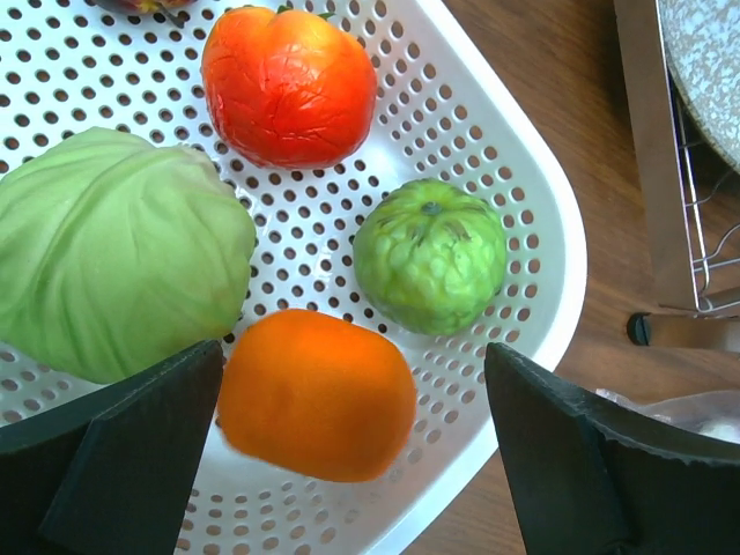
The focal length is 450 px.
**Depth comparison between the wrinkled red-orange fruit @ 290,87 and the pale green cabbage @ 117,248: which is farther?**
The wrinkled red-orange fruit.

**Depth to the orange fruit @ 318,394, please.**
Roughly 0.160 meters.

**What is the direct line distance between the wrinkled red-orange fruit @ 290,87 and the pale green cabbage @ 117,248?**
Roughly 0.087 meters.

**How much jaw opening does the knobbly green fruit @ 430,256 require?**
Roughly 0.067 meters.

